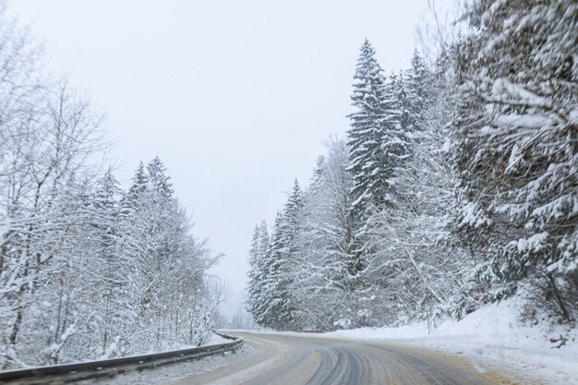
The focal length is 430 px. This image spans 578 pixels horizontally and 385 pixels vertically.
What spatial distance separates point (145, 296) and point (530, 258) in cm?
2001

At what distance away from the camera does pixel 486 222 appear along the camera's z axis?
37.1ft

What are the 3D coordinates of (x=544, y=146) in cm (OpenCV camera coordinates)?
(450, -81, 756)

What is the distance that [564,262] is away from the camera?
9.53 m

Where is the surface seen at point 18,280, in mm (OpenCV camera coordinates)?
(-6054, 1966, 9609)

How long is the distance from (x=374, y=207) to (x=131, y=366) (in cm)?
2194

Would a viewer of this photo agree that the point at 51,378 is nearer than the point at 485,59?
Yes

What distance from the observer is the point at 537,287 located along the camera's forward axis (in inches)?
527

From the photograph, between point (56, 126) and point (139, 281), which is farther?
point (139, 281)

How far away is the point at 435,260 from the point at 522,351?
14.9m

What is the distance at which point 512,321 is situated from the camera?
1495 cm

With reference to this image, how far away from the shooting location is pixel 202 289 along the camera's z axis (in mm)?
29328

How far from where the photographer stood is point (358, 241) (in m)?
32.6

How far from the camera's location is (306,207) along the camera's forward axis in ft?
126

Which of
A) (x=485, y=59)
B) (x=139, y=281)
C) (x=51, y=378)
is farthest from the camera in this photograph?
(x=139, y=281)

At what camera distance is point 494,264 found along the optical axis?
13148 mm

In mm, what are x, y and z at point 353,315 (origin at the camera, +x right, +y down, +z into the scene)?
(4772, 9131, 31875)

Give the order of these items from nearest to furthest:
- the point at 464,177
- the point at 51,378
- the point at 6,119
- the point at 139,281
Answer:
the point at 51,378, the point at 6,119, the point at 464,177, the point at 139,281

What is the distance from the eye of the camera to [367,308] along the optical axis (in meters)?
30.7

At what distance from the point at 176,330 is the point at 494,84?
20153mm

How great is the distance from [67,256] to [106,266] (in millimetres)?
5644

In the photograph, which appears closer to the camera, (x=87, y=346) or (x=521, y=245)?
(x=521, y=245)

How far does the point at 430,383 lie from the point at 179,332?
58.0 ft
